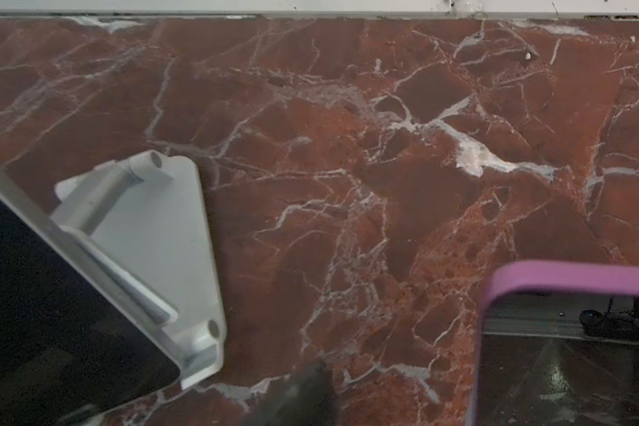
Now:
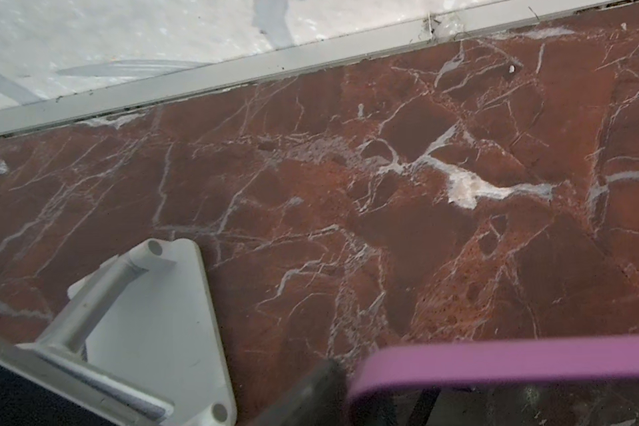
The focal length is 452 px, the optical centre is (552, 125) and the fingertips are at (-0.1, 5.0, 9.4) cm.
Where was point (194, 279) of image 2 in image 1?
[191, 198]
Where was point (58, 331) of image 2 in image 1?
[68, 223]
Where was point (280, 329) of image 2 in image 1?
[277, 259]
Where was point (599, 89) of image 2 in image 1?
[605, 90]
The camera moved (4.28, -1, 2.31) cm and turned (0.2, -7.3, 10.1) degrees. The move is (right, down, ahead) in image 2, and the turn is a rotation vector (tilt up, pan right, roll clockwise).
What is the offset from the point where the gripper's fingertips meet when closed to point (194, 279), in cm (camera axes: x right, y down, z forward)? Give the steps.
Same point in image 1: (191, 198)
Lens distortion: small
With the camera's turn undone = (191, 198) rotated by (-0.2, 7.3, -10.1) degrees = (293, 246)
Parallax in x = 293 - 194 = 99 px
Pixels from centre = 293 - 552 = -259 px
Depth = (focal length * move right - pixels from centre * move ahead) / parallax = (452 * 4.28 - (-259) * 2.31) / 99 = (1934.56 - (-598.29)) / 99 = 2532.85 / 99 = 25.6 cm
Right of the camera: about -20.3 cm
Down from the camera: about 8.2 cm
Offset = (right, down, depth) - fingertips = (-20.3, 8.2, 25.6) - (-0.1, 5.0, 9.4) = (-20.2, 3.2, 16.2) cm
If I closed now, would that point be between the fingertips? no
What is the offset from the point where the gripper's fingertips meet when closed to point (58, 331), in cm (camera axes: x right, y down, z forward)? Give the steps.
Same point in image 1: (68, 223)
Lens distortion: small
With the camera's turn undone = (68, 223) rotated by (-0.2, 7.3, -10.1) degrees = (198, 283)
Parallax in x = 198 - 58 = 140 px
Pixels from centre = 198 - 552 = -354 px
Depth = (focal length * move right - pixels from centre * move ahead) / parallax = (452 * 4.28 - (-354) * 2.31) / 140 = (1934.56 - (-817.74)) / 140 = 2752.3 / 140 = 19.7 cm
Right of the camera: about -21.6 cm
Down from the camera: about 8.4 cm
Offset = (right, down, depth) - fingertips = (-21.6, 8.4, 19.7) - (-0.1, 5.0, 9.4) = (-21.5, 3.4, 10.3) cm
If I closed now, would that point be between the fingertips? no
